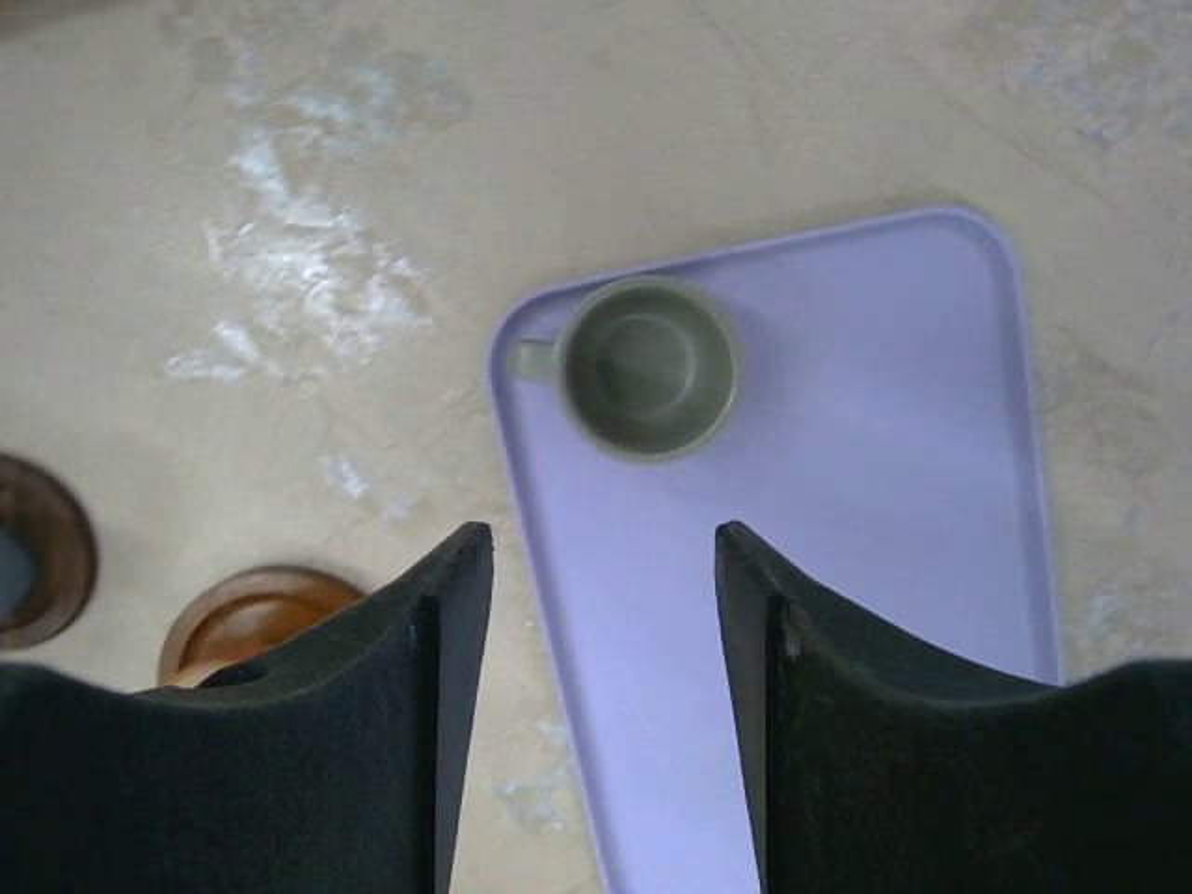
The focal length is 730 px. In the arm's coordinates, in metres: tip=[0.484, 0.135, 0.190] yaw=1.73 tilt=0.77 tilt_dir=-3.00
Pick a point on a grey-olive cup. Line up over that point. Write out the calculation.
Grey-olive cup: at (643, 364)
Going straight down, the gripper lands at: (601, 462)
Offset right in the picture: about 0.017 m
Offset up in the picture: about 0.036 m
Picture right, in the arm's axes = (cos(yaw), sin(yaw)) = (cos(1.73), sin(1.73)) = (-0.159, 0.987)
Picture up, in the arm's axes = (-sin(yaw), cos(yaw)) = (-0.987, -0.159)
Move = offset right * picture right + offset up * picture up = 0.017 * (-0.159, 0.987) + 0.036 * (-0.987, -0.159) = (-0.038, 0.011) m
Target = tip + move = (0.484, 0.135) + (-0.038, 0.011) = (0.446, 0.146) m
Length of the move = sqrt((-0.038)^2 + 0.011^2) = 0.040 m
Lined up before the move (within 0.02 m)? 0.040 >= 0.02, so no
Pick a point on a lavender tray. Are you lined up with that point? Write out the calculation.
Lavender tray: at (876, 451)
Going straight down, the gripper lands at: (601, 462)
Offset right in the picture: about 0.118 m
Offset up in the picture: about -0.002 m
Picture right, in the arm's axes = (cos(yaw), sin(yaw)) = (cos(1.73), sin(1.73)) = (-0.159, 0.987)
Picture up, in the arm's axes = (-sin(yaw), cos(yaw)) = (-0.987, -0.159)
Move = offset right * picture right + offset up * picture up = 0.118 * (-0.159, 0.987) + (-0.002) * (-0.987, -0.159) = (-0.017, 0.117) m
Target = tip + move = (0.484, 0.135) + (-0.017, 0.117) = (0.467, 0.252) m
Length of the move = sqrt((-0.017)^2 + 0.117^2) = 0.118 m
Lined up (within 0.02 m)? 0.118 >= 0.02, so no
